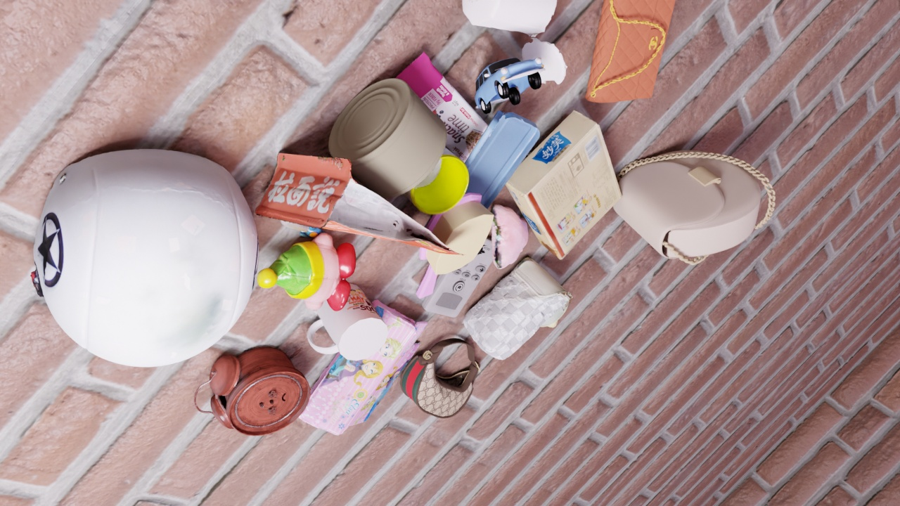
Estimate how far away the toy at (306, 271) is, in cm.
85.1
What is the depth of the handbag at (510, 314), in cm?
110.6
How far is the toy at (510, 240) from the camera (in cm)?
102.9
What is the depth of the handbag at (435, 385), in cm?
114.3
